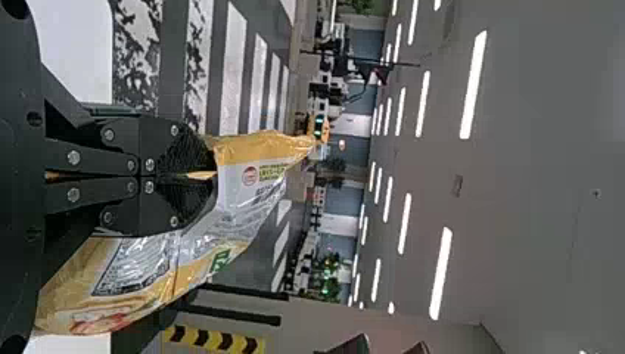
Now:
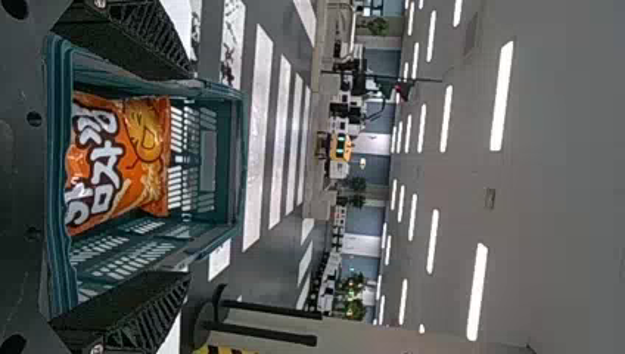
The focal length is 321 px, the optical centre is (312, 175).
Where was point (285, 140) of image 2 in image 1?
[260, 122]
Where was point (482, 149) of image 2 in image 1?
[453, 137]
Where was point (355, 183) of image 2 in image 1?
[335, 164]
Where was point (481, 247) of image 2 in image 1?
[446, 230]
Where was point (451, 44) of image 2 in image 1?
[431, 29]
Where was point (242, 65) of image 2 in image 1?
[211, 46]
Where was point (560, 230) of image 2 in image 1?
[515, 218]
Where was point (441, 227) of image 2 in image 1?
[413, 211]
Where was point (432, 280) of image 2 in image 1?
[402, 261]
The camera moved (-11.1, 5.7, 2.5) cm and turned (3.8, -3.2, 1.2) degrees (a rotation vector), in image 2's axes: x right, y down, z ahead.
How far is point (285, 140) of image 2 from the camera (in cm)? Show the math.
Same point in image 1: (260, 122)
Lens distortion: small
Without the rotation = (260, 122) rotated by (-3.8, 3.2, -1.2) degrees = (278, 145)
Shift in x = 278 - 285 = -7 px, too small to triangulate
Estimated depth ≈ 453.6 cm
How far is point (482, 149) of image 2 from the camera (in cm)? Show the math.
Same point in image 1: (453, 137)
Lens distortion: small
Without the rotation = (453, 137) rotated by (-3.8, 3.2, -1.2) degrees = (473, 155)
Shift in x = 473 - 482 = -9 px, too small to triangulate
Estimated depth ≈ 423.0 cm
